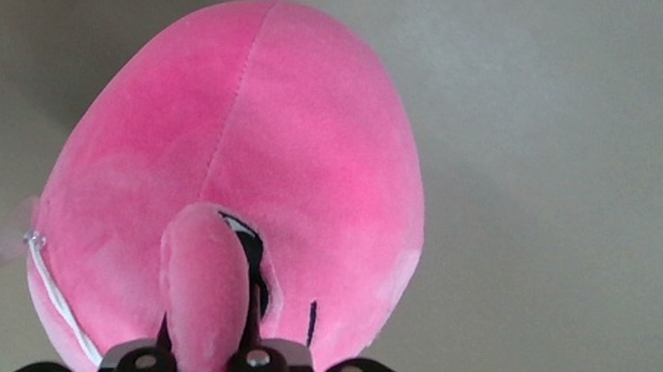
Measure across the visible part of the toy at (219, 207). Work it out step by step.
Physical size ≈ 13.0 cm
Edge pixels: (89, 110), (379, 327)
Size in the image = √((379 - 89)² + (327 - 110)²) = 362 px
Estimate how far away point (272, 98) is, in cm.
19.9
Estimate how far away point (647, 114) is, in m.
0.473
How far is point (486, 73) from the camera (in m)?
0.480
